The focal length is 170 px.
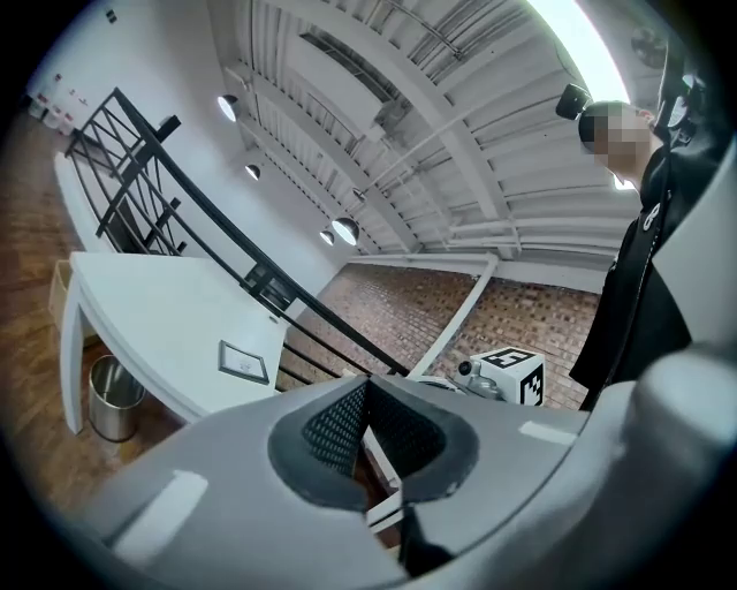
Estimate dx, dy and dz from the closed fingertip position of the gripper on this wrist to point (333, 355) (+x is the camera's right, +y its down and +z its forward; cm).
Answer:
(-61.4, 109.9, 280.2)

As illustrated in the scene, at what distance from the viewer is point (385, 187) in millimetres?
2671

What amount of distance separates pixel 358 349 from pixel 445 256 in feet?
6.192

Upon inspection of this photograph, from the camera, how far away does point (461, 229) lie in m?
1.838

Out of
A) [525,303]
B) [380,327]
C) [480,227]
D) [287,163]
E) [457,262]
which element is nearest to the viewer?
[525,303]

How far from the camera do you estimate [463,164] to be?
126.4cm

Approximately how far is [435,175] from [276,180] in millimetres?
4920

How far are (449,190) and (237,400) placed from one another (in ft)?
8.476

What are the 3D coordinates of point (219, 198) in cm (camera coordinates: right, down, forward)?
(-445.0, -274.1, 390.0)

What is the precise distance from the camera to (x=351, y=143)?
2256mm

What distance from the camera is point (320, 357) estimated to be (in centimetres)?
313.2

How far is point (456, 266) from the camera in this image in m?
2.240

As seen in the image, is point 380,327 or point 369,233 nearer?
point 380,327

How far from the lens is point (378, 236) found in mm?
4457

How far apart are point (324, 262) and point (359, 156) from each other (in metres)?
3.756

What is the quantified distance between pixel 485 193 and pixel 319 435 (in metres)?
1.983

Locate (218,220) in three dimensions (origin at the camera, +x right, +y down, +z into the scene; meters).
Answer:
(-0.939, -0.436, 0.847)

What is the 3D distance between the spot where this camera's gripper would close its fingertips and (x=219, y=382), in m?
0.424

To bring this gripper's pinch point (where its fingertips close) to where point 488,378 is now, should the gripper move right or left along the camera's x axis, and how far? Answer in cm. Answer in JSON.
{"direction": "right", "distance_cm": 12.0}

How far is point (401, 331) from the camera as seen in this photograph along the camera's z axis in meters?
2.220

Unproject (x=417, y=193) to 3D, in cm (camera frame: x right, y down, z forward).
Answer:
(72.7, -142.7, 230.8)

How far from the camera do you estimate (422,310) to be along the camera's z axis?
7.276ft

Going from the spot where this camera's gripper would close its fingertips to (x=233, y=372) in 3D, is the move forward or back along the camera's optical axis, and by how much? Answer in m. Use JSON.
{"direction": "forward", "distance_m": 0.246}

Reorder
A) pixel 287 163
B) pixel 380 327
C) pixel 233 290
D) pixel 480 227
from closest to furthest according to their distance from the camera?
pixel 233 290, pixel 480 227, pixel 380 327, pixel 287 163

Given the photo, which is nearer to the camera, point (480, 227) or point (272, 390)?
point (272, 390)

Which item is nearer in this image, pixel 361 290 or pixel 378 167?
pixel 378 167

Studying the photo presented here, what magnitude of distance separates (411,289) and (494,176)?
73.24 inches
